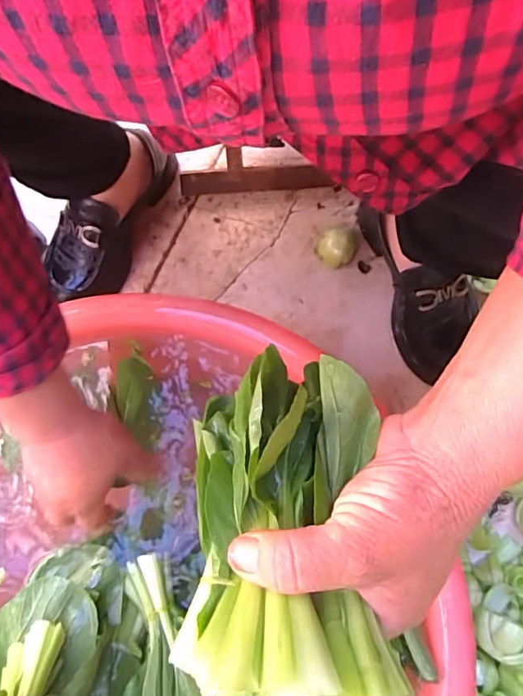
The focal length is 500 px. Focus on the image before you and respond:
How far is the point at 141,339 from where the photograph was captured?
1.575ft

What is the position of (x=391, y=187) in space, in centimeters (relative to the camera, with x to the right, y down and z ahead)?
(7.7, -9.5, 28.7)

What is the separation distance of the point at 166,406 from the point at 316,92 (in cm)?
35.6

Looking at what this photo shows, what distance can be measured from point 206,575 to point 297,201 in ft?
1.596

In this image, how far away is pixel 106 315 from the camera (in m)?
0.463

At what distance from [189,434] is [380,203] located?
270mm

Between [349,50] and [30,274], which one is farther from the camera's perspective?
[30,274]

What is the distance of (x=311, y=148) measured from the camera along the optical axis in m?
0.273

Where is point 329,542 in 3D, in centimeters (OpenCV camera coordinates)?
(2.8, 7.8, 20.8)

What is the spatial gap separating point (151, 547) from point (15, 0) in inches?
15.93

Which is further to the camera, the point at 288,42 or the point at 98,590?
the point at 98,590

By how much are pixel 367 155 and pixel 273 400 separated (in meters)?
0.145

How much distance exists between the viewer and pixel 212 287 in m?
0.627

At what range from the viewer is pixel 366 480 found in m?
0.220

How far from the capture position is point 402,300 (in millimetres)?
564

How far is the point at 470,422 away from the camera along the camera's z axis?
0.701ft

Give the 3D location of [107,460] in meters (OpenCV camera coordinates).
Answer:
(-0.117, 0.085, 0.390)

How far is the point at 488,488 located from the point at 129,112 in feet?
0.693

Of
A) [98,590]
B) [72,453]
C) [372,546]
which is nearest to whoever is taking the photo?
[372,546]

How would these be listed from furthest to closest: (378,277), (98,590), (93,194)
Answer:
(378,277)
(93,194)
(98,590)

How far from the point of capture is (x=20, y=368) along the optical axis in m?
0.313

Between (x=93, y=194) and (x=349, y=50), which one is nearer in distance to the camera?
(x=349, y=50)

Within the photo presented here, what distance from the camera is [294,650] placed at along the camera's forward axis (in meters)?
0.201
